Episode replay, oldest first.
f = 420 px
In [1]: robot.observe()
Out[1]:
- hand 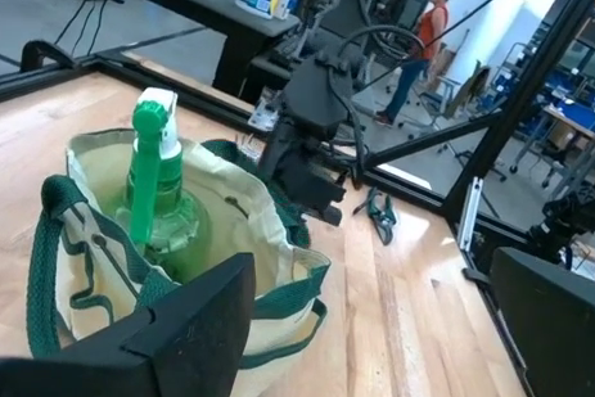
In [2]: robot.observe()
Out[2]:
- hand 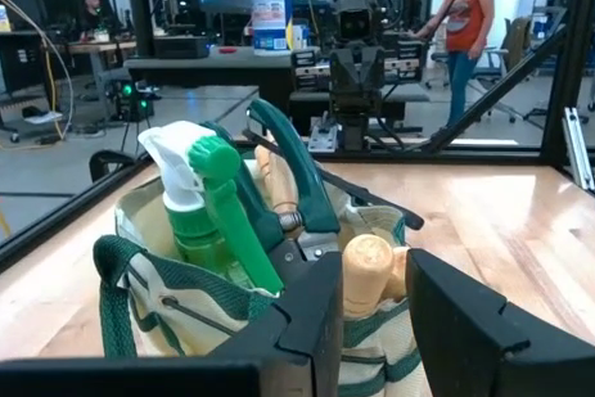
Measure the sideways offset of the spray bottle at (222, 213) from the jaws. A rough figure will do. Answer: Left: 56 millimetres
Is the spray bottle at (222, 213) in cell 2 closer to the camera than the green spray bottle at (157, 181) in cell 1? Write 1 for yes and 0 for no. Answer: 1
